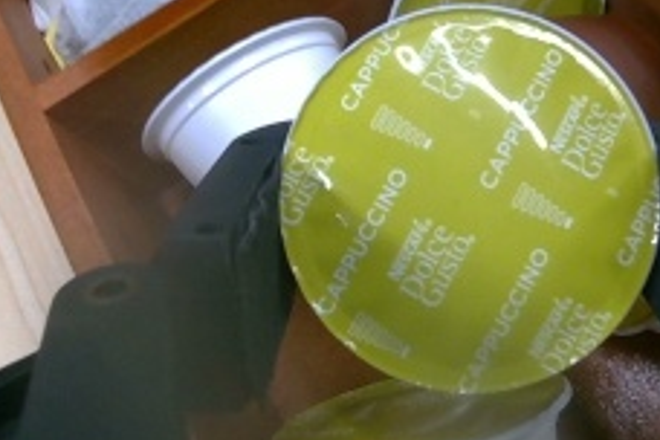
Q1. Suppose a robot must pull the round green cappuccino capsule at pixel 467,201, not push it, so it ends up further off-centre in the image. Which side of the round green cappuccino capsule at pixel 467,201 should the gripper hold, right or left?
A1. Right.

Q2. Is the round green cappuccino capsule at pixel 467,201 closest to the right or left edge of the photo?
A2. Right.

